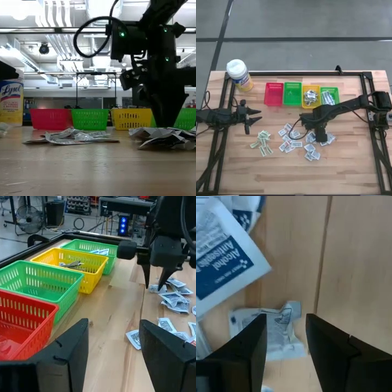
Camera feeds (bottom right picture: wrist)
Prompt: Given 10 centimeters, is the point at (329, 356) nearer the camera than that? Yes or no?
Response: Yes

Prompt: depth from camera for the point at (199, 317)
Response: About 10.7 centimeters

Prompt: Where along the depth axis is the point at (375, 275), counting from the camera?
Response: About 11.5 centimeters

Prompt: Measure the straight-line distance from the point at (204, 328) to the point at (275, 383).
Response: About 6.8 centimeters

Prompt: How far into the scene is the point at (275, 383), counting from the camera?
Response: About 13.6 centimeters

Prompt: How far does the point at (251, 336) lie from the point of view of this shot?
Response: About 7.4 centimeters

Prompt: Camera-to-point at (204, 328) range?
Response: About 11.5 centimeters

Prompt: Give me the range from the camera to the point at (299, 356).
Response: About 12.8 centimeters

